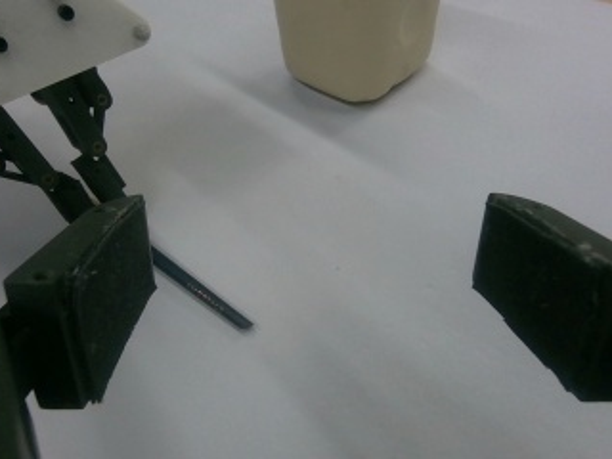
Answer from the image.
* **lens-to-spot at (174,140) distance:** 26.7 cm.
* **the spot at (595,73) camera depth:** 26.9 cm.
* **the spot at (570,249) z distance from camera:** 7.5 cm.
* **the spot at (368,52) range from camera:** 23.8 cm.
